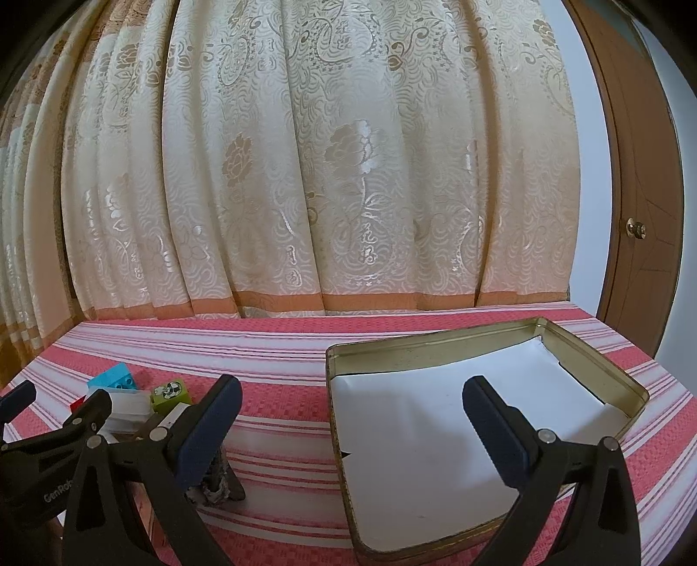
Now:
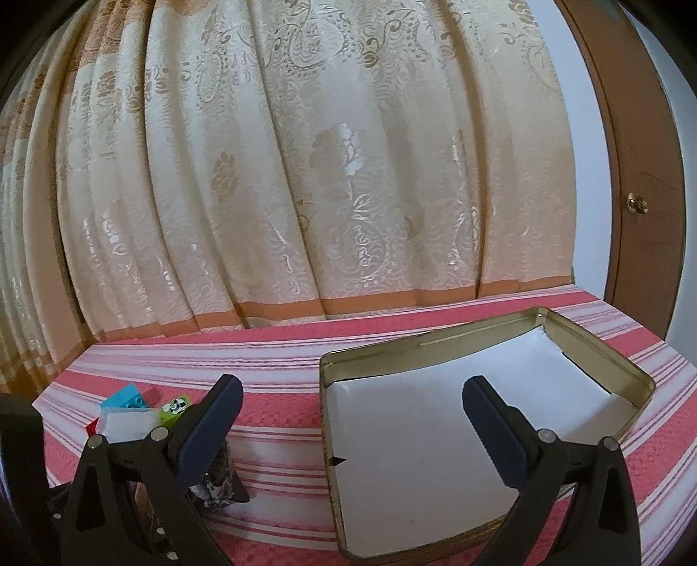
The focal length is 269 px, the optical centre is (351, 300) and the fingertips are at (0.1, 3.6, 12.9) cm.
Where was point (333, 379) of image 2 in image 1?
[338, 373]
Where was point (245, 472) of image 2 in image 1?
[241, 463]
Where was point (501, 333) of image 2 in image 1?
[501, 340]
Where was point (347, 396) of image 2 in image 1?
[350, 391]
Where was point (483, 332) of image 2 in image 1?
[485, 337]
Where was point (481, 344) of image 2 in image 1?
[482, 348]
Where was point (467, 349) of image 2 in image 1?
[469, 352]
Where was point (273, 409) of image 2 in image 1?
[271, 400]
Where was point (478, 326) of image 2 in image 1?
[480, 330]
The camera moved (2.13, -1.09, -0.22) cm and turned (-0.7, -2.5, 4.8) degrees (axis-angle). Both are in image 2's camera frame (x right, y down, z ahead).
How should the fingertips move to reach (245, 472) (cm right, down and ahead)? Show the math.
Same point in image 1: (241, 463)
Lens distortion: too large to triangulate
Estimated depth ≈ 18.3 cm
Right of the camera ≈ -9.1 cm
Down from the camera ≈ 14.8 cm
Offset = (right, down, depth) - fingertips = (-9.1, 14.8, 18.3) - (0.1, 3.6, 12.9) = (-9.2, 11.2, 5.4) cm
Is that point where the fingertips would close? no
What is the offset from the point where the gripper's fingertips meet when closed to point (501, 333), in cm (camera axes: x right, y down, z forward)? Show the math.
Same point in image 1: (501, 340)
Lens distortion: too large to triangulate
Estimated depth ≈ 28.9 cm
Right of the camera ≈ 18.2 cm
Down from the camera ≈ 4.1 cm
Offset = (right, down, depth) - fingertips = (18.2, 4.1, 28.9) - (0.1, 3.6, 12.9) = (18.1, 0.5, 16.0) cm
Is that point where the fingertips would close? no
